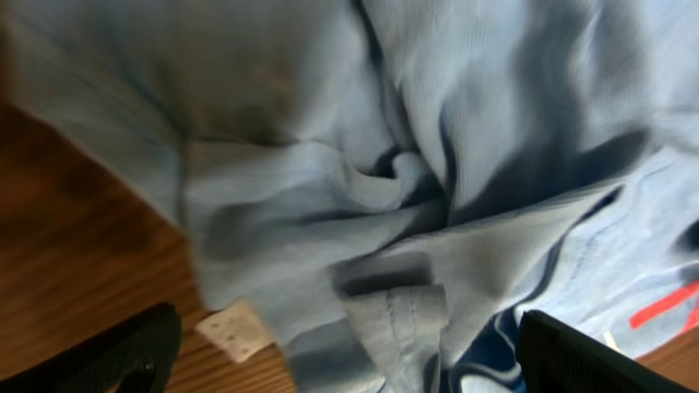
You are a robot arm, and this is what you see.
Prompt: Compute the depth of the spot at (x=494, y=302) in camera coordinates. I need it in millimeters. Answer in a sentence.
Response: The camera is separated from the spot at (x=494, y=302) by 107 mm.

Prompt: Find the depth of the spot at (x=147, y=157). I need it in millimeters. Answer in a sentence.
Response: Looking through the camera, the spot at (x=147, y=157) is about 97 mm away.

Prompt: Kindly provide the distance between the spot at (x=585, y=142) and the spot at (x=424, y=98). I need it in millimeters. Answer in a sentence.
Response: Between the spot at (x=585, y=142) and the spot at (x=424, y=98), the distance is 36 mm.

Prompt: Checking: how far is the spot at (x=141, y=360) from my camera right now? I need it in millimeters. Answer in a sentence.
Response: The distance from the camera to the spot at (x=141, y=360) is 79 mm.

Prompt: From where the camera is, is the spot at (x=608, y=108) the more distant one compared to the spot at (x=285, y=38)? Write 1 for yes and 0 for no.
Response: 0

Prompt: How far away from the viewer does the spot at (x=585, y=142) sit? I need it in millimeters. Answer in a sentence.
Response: The camera sees the spot at (x=585, y=142) at a depth of 76 mm.

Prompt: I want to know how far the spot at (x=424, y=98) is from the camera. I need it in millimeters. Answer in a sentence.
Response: Judging by eye, the spot at (x=424, y=98) is 86 mm from the camera.

